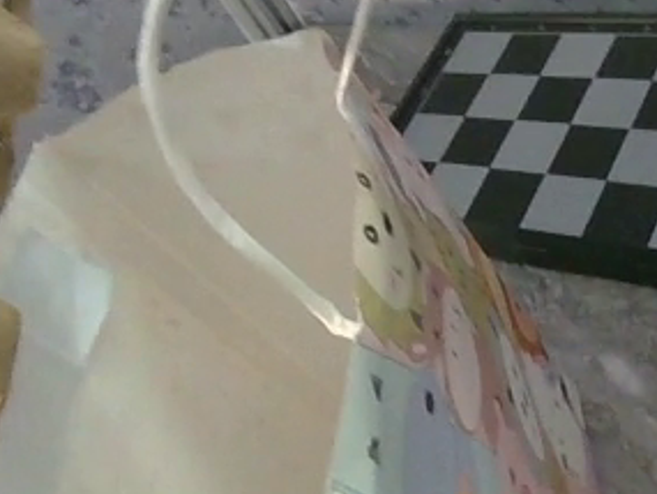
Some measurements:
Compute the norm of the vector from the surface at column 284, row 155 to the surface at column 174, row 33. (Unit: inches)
~21.0 inches
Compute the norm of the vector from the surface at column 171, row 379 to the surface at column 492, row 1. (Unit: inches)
~18.2 inches
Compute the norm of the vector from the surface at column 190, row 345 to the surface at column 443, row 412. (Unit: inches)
~6.3 inches
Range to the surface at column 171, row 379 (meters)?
~0.369 meters
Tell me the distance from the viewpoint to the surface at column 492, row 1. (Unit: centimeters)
~70.7 centimeters
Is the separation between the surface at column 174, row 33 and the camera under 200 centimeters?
yes
